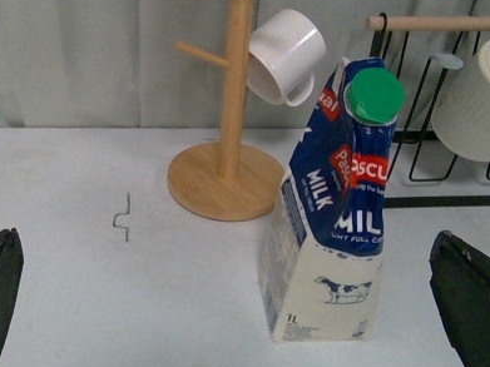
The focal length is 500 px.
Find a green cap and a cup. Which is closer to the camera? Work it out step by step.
Green cap: pixel (376, 95), depth ~ 26.6 cm
Cup: pixel (287, 46), depth ~ 44.7 cm
Comparison: 26.6 < 44.7
Answer: green cap
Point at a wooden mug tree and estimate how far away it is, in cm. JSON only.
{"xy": [226, 180], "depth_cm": 50.9}
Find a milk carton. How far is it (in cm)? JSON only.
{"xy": [320, 262], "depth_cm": 30.3}
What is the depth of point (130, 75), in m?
0.56
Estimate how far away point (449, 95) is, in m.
0.46
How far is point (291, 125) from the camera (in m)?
0.63
